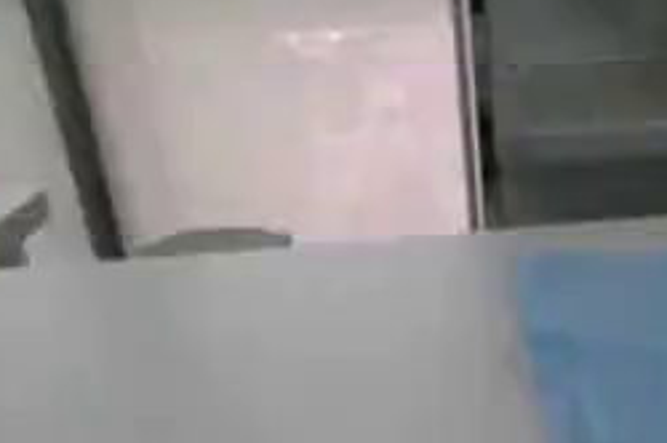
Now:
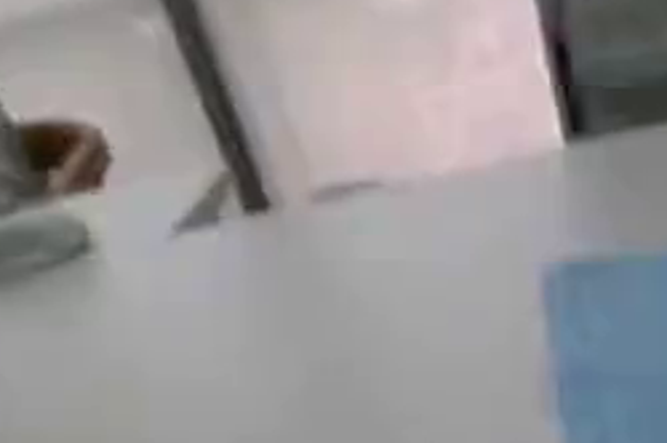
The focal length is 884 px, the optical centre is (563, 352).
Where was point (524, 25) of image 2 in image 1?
[440, 85]
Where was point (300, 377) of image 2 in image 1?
out of view
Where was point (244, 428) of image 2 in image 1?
out of view
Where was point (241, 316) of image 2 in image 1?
out of view
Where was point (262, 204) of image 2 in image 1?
[113, 234]
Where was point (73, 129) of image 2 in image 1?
out of view
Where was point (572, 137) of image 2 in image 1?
[484, 215]
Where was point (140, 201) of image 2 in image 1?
out of view
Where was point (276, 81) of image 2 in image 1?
[149, 100]
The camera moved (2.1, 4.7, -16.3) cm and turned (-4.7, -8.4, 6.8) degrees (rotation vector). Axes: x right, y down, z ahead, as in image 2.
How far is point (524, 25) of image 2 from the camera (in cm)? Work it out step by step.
In image 1: (440, 85)
Lens distortion: small
With the camera's turn undone = (440, 85) rotated by (4.7, 8.4, -6.8) degrees = (533, 17)
Disparity in x = 533 - 524 = 9 px, too small to triangulate
Depth by eye ≈ 170.3 cm
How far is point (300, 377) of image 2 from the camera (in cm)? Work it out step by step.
In image 1: out of view, so can't triangulate
Depth by eye ≈ 47.5 cm
